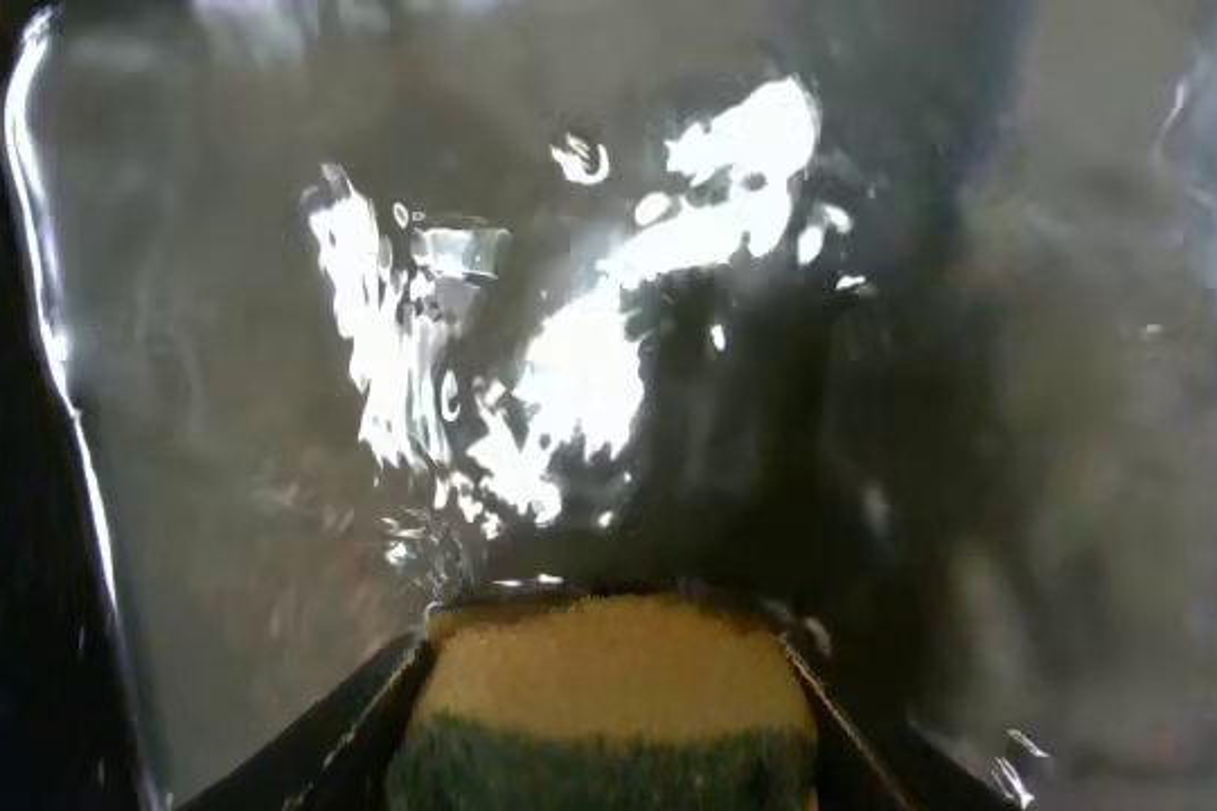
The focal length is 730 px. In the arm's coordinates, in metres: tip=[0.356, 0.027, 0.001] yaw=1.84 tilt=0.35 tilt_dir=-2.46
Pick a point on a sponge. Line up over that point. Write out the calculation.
Sponge: pixel (607, 733)
Where the gripper would land: (597, 670)
Gap right in the image ≈ 0.004 m
Gap up in the image ≈ 0.003 m
Image right, in the arm's axes = (cos(yaw), sin(yaw)) = (cos(1.84), sin(1.84)) = (-0.266, 0.964)
Image up, in the arm's axes = (-sin(yaw), cos(yaw)) = (-0.964, -0.266)
Move = gap right · image right + gap up · image up = 0.004 · (-0.266, 0.964) + 0.003 · (-0.964, -0.266) = (-0.004, 0.003) m
Goal = tip + move = (0.356, 0.027) + (-0.004, 0.003) = (0.352, 0.030) m
Distance to move = √((-0.004)² + 0.003²) = 0.005 m
Lined up already (within 0.02 m)? 0.005 < 0.02, so yes
